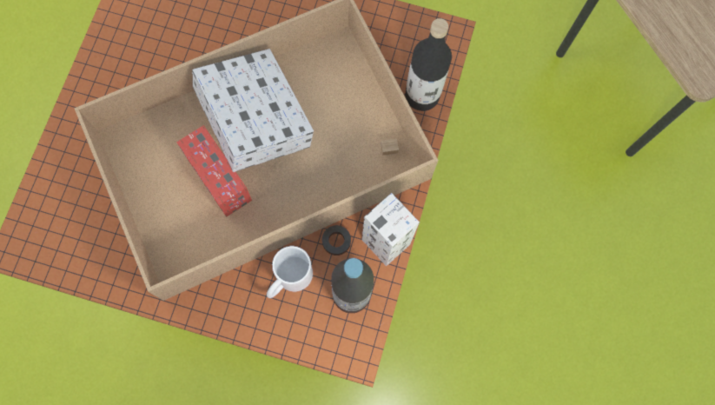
Query: How far does the spot at pixel 180,96 lie from the point of view of this shot, in meters?
Result: 1.59 m
Query: Which of the bottle at 352,285 or the box at 252,109 is the shorter distance from the camera?
Result: the bottle
Query: Determine whether the spot at pixel 627,256 is located at a distance greater than 4 m from the camera. Answer yes or no.
Result: no
Query: Can you tell how far the spot at pixel 58,69 is from the camera, in meters?
Result: 2.31 m
